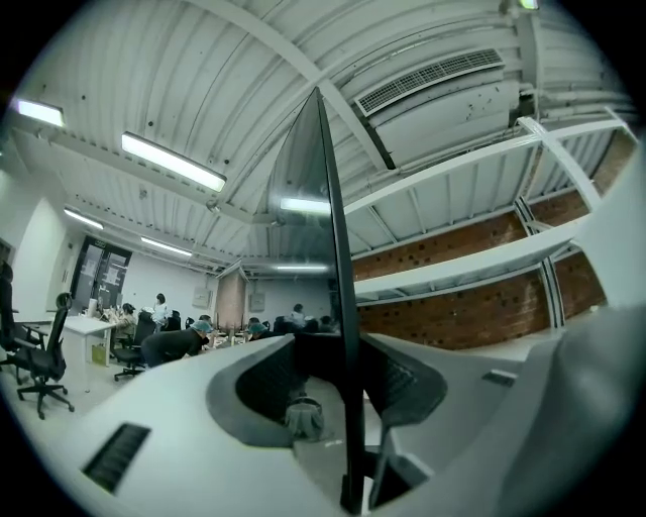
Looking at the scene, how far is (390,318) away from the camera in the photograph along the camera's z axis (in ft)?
3.591

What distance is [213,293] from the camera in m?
3.877

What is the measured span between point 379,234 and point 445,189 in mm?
528

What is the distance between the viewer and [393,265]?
1.186 meters

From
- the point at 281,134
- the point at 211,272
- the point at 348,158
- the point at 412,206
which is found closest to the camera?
the point at 412,206

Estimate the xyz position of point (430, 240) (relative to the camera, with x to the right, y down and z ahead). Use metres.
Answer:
(0.828, -0.139, 1.025)

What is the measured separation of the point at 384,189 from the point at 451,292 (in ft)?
2.731

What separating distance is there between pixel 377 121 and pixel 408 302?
1.420 meters

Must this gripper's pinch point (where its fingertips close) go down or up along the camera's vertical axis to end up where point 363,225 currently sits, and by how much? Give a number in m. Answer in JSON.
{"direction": "up", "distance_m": 0.267}

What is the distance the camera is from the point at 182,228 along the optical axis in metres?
2.550

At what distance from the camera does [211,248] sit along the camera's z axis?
342.1cm

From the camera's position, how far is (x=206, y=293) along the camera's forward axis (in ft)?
12.330

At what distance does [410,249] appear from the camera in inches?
43.96

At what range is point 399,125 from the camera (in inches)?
34.09

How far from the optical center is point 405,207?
77.6 centimetres

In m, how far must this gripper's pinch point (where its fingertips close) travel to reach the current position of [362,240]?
1.093

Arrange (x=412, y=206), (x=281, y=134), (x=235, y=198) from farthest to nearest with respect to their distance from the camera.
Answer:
(x=235, y=198)
(x=281, y=134)
(x=412, y=206)

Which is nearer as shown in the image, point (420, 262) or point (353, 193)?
point (420, 262)

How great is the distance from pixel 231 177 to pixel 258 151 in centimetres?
52.6

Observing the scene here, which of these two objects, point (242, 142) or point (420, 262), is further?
point (242, 142)

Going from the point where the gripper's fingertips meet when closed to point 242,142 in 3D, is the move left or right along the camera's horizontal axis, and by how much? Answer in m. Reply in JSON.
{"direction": "left", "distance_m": 0.829}

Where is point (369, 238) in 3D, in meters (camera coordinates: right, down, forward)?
(0.360, -0.153, 1.124)

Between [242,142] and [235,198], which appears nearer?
[242,142]

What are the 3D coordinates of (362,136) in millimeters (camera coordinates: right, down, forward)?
(347, -1050, 1083)

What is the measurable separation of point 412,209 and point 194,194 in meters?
2.510

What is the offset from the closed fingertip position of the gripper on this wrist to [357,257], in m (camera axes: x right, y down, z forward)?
(0.320, -0.062, 1.284)

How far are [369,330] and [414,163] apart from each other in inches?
59.84
